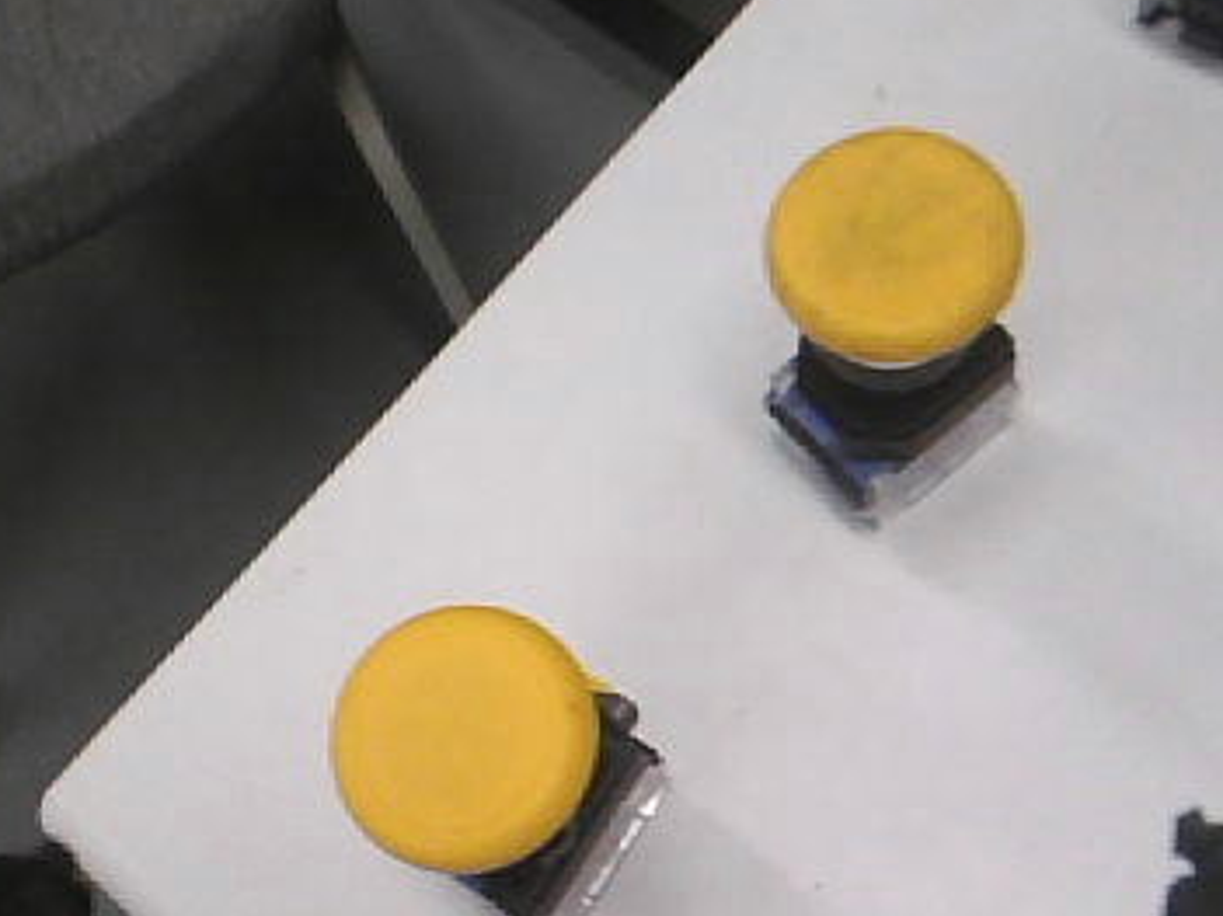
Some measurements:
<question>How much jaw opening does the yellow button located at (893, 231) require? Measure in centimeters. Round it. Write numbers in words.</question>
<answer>four centimetres</answer>
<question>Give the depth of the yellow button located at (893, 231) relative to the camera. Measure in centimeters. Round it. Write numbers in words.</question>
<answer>twenty-five centimetres</answer>
